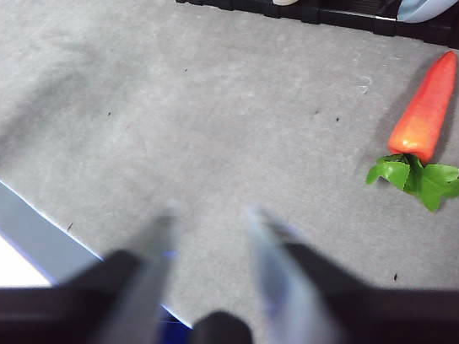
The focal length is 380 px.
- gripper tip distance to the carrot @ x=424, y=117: 29.8 centimetres.
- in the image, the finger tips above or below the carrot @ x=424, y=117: Below.
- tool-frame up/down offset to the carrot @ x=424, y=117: Down 3.6 centimetres.
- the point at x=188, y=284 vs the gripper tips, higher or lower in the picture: Lower.
